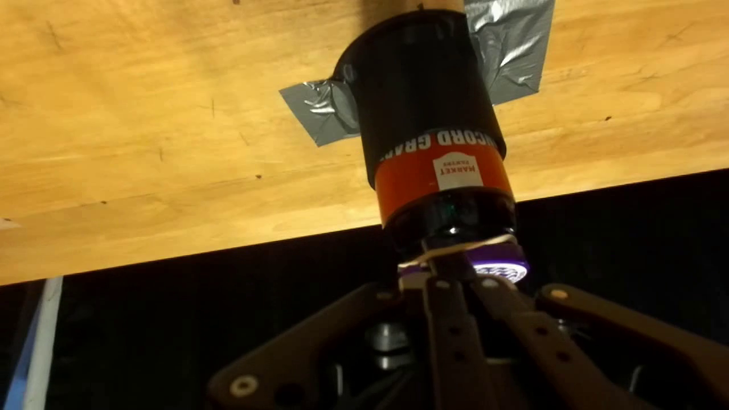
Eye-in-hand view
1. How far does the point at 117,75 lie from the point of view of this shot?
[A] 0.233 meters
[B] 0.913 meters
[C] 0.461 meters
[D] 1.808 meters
A
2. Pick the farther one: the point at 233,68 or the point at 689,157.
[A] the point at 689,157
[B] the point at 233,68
A
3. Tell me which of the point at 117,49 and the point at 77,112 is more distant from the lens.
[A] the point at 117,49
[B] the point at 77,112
B
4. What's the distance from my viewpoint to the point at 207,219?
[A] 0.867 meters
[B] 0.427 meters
B
